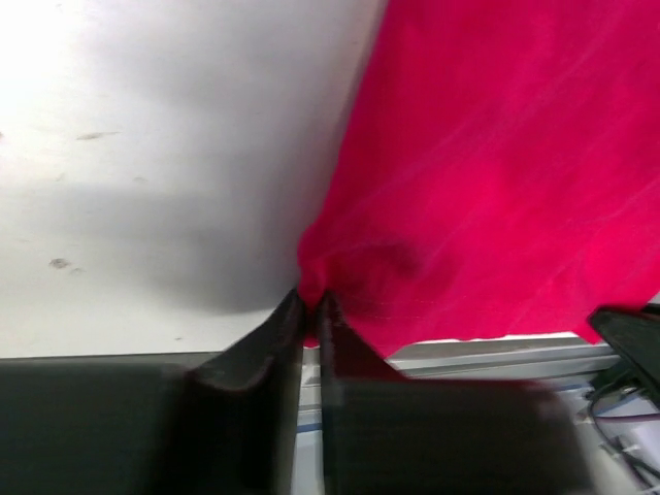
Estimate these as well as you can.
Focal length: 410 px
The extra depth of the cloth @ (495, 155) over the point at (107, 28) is four centimetres.
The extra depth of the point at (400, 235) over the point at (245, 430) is eight centimetres.
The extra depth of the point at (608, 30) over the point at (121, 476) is seven centimetres.
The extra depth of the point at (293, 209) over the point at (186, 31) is four centimetres.
